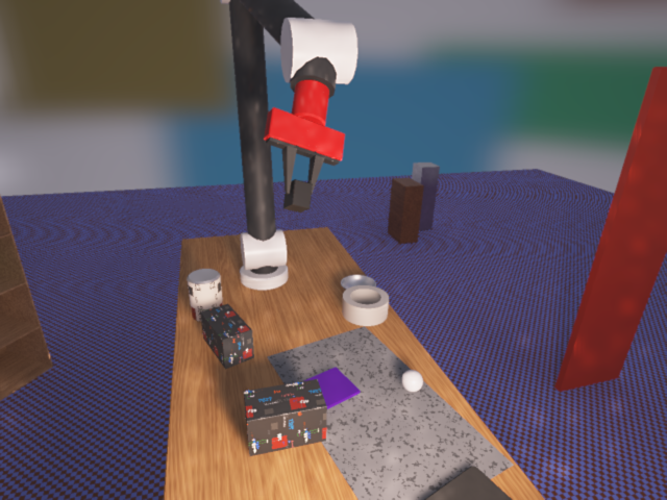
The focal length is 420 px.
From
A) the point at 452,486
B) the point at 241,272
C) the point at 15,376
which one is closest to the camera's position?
the point at 452,486

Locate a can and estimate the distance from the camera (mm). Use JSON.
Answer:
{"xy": [204, 291], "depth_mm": 953}

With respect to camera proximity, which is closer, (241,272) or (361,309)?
(361,309)

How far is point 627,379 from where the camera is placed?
2.004 metres

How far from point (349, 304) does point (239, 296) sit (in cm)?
31.0

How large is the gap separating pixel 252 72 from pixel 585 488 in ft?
5.689

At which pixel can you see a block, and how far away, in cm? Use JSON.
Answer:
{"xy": [298, 196], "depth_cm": 66.8}

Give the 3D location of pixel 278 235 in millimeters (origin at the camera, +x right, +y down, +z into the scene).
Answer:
(-148, -38, 1134)

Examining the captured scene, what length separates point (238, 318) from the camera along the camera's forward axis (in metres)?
0.884

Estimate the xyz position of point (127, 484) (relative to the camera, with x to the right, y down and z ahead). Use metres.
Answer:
(-0.711, 0.812, 1.444)

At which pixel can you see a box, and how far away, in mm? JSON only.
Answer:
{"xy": [285, 417], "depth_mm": 642}

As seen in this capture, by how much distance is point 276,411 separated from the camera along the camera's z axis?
0.643m

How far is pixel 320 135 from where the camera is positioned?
2.316 ft

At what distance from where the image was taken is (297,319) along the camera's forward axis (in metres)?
1.013

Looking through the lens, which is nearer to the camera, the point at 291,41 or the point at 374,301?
the point at 291,41

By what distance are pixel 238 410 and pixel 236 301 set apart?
0.380 metres

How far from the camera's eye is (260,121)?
3.408 ft

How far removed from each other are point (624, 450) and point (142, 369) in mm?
2084

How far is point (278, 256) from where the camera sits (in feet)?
3.695

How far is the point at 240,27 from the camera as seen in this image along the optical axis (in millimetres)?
979
